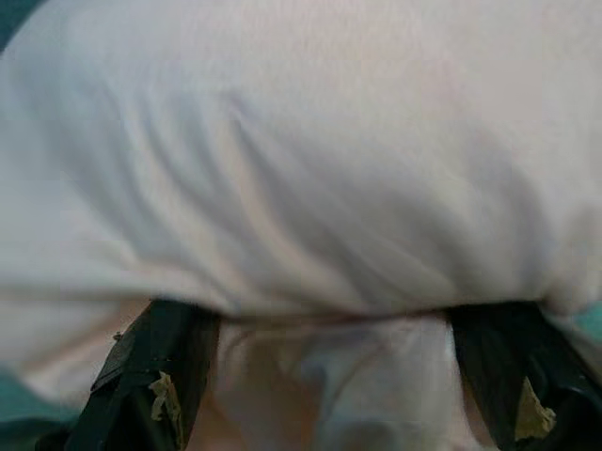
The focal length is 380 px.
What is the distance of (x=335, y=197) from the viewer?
62 millimetres

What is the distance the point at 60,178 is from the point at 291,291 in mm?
52

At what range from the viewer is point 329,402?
3.47 inches

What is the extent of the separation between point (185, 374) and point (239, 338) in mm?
22

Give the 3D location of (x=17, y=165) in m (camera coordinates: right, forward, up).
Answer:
(-0.057, 0.077, 0.011)

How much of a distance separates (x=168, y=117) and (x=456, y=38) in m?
0.049

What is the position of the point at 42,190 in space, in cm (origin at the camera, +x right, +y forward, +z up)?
(-5.3, 7.8, 0.6)

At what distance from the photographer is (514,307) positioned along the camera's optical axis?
73mm

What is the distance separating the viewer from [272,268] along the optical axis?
0.071 m

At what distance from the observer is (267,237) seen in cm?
7.0

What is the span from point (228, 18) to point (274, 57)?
11mm

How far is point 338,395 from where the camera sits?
0.283ft

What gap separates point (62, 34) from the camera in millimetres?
70

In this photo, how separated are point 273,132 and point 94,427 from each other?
5.6cm

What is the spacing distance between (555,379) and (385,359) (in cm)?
3.1

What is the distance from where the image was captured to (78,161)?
0.075 m

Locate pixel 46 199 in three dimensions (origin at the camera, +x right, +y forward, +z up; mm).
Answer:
(-52, 78, 4)

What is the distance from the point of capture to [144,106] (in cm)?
6.8
